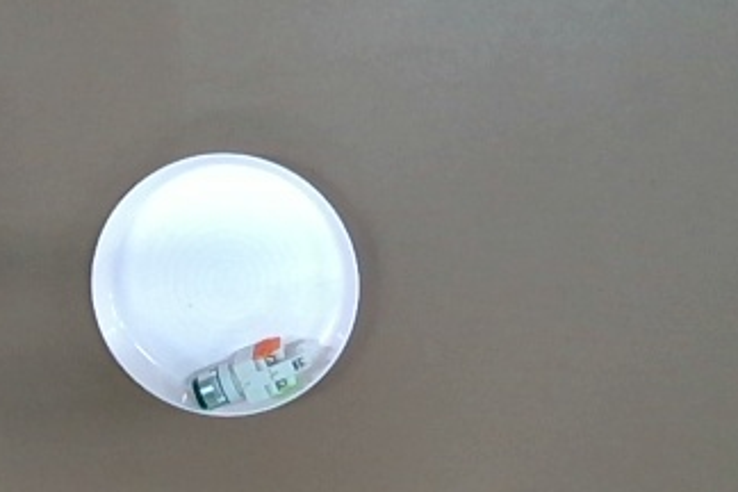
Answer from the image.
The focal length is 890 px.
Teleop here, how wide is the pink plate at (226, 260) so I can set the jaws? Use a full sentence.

The pink plate at (226, 260) measures 0.184 m across.

